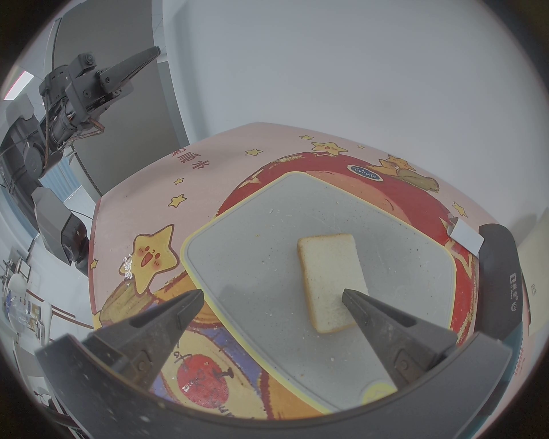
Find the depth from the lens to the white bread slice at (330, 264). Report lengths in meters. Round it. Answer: 0.12 m
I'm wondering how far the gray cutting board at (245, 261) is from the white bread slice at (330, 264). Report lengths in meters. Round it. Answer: 0.07 m
